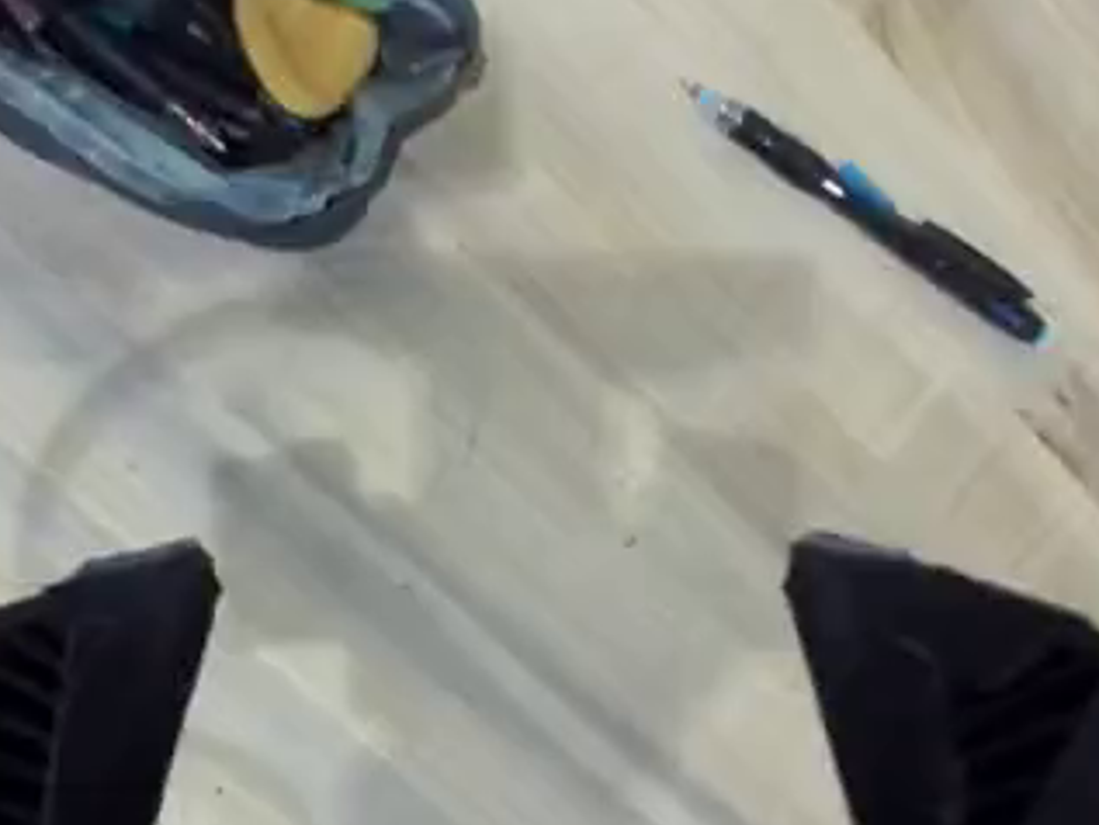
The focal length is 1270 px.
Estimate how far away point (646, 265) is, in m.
0.409
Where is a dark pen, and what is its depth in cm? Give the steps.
Pixel: (920, 244)
Endpoints: (697, 84), (1045, 330)
Size in pixels = √((1045 − 697)² + (330 − 84)²) = 426 px
Real size ≈ 14.3 cm
Distance from the camera = focal length × real size / size in pixels = 1270 × 14.3 / 426 = 42.6 cm
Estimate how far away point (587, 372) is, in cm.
41.4
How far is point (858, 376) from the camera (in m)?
0.426
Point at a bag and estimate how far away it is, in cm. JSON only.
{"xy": [88, 126], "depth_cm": 30.2}
